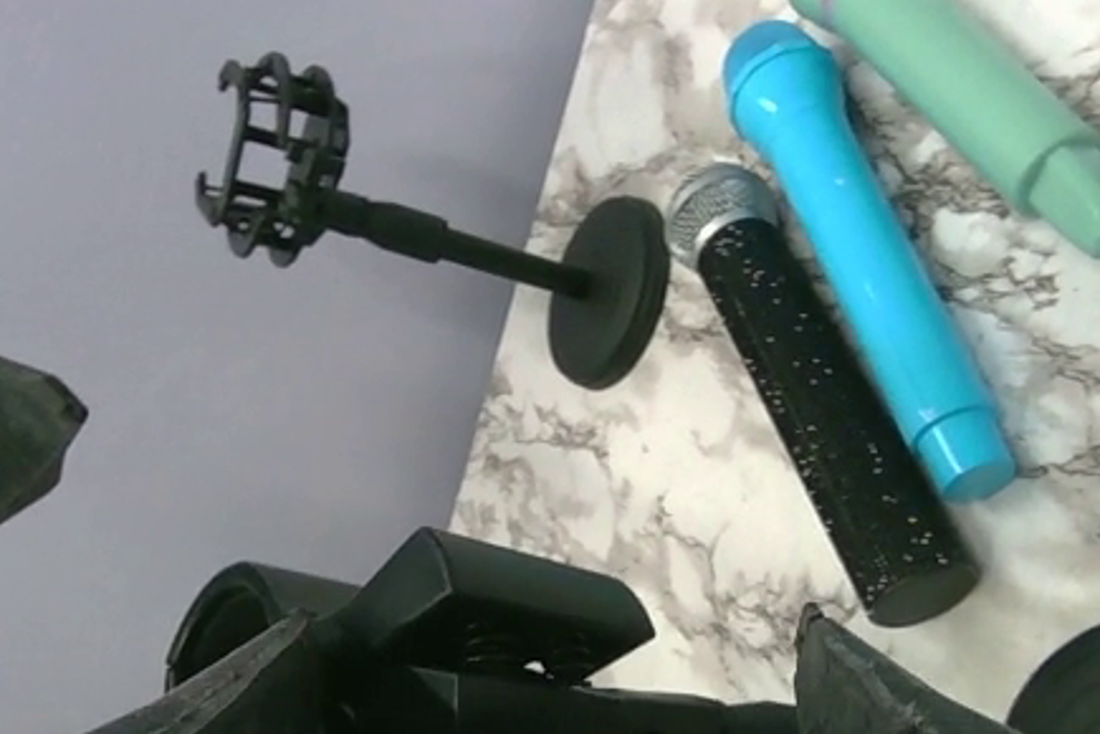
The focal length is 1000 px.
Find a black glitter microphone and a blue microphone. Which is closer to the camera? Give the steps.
Black glitter microphone: at (888, 525), depth ≈ 32.7 cm
Blue microphone: at (782, 77), depth ≈ 40.2 cm
Comparison: 32.7 < 40.2
Answer: black glitter microphone
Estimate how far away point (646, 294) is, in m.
0.52
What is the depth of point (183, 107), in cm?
60.8
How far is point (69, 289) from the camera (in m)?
0.61
